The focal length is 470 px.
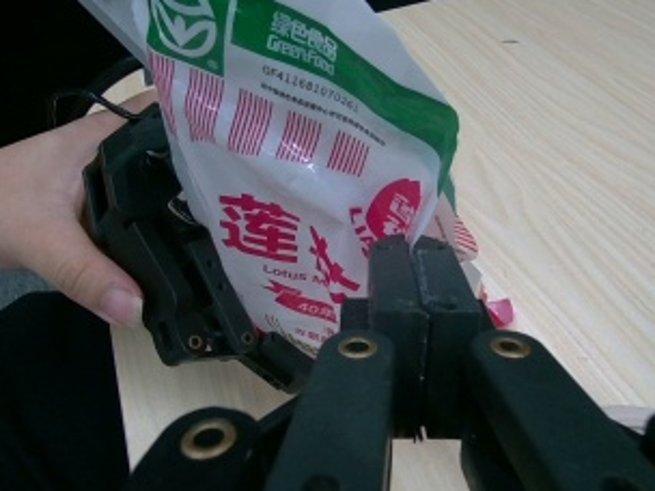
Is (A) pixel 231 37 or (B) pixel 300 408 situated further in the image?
(A) pixel 231 37

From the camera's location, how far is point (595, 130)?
13.37 inches

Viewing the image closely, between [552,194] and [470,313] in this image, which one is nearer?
[470,313]

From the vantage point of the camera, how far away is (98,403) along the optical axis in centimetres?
34.9

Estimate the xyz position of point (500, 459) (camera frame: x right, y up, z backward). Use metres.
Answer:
(0.025, -0.031, -0.066)

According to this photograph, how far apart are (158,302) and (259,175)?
99 millimetres

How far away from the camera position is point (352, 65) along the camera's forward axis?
3.65 inches

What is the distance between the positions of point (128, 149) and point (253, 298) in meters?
0.071

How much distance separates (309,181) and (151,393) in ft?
0.571

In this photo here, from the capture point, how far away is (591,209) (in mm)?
290

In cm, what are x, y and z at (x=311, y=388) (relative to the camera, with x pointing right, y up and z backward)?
(-0.2, -1.9, -6.4)

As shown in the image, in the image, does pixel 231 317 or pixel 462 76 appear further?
pixel 462 76

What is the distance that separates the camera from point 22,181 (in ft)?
0.665

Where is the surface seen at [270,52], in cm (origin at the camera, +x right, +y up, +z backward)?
(-1.1, 3.8, -9.4)

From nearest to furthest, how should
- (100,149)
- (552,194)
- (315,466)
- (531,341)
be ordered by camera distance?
(315,466), (531,341), (100,149), (552,194)

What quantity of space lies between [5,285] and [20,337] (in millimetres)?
811

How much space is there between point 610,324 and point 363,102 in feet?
0.707

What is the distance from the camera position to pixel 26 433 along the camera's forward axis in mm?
334

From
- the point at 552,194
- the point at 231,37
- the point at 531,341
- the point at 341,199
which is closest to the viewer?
the point at 531,341

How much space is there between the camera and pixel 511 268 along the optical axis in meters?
0.266

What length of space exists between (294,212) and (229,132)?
0.089 ft

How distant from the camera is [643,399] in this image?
21.3 centimetres

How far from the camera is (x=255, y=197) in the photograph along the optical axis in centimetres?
12.1
